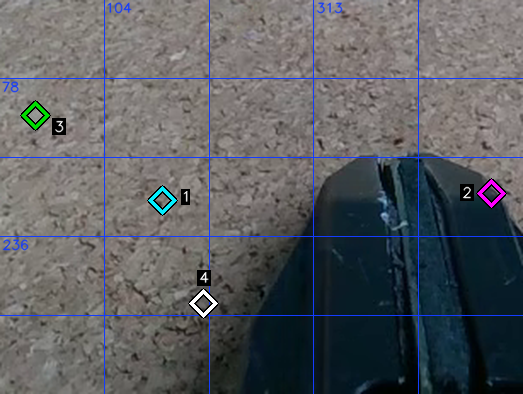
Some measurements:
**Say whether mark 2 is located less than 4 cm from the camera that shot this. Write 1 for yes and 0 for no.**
0

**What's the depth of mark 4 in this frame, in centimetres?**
10.1 cm.

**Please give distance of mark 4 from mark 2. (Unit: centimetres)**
4.4 cm.

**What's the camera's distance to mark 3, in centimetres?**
12.4 cm.

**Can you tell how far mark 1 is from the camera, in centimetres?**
11.2 cm.

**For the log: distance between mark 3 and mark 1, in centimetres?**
3.1 cm.

